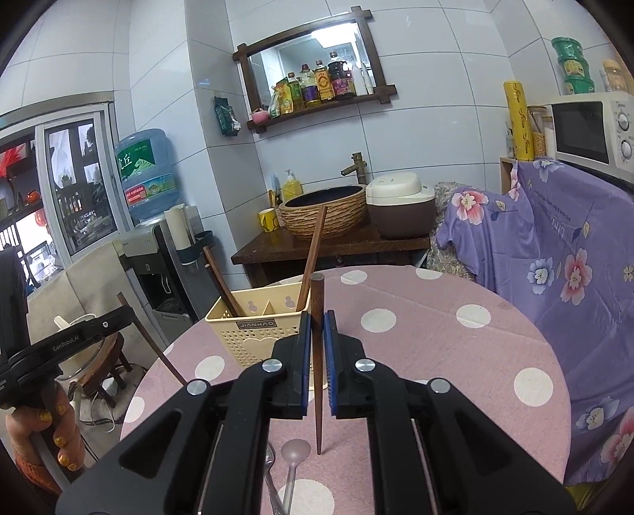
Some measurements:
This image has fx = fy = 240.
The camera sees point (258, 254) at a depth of 38 inches.
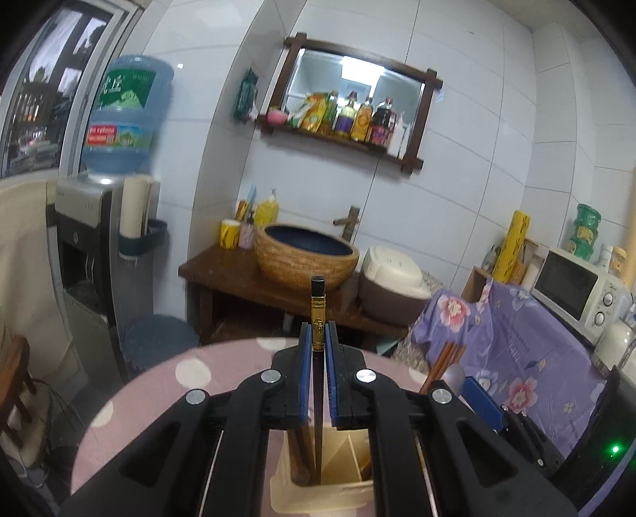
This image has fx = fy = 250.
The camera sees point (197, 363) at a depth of 16 inches.
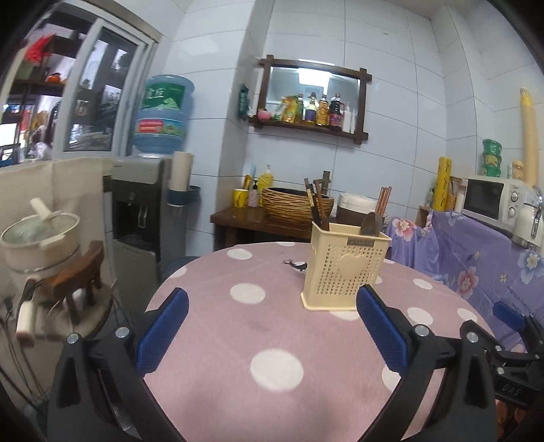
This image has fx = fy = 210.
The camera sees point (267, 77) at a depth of 45 inches.
